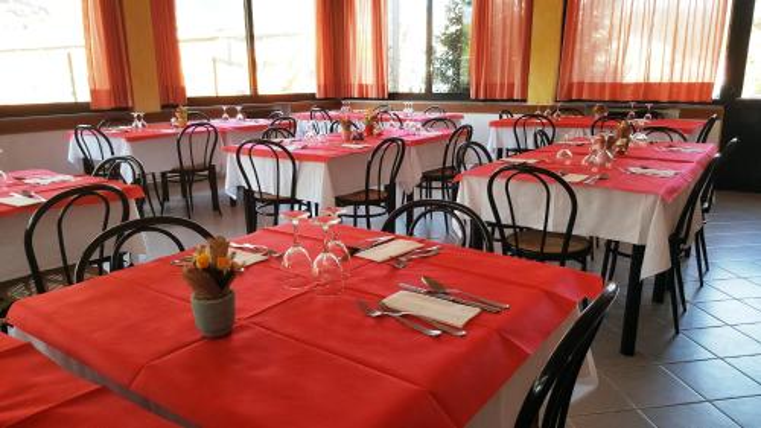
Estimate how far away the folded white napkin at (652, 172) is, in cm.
306.1
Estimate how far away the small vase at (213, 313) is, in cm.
121.2
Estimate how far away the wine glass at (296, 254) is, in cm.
160.9
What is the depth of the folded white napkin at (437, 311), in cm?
135.5
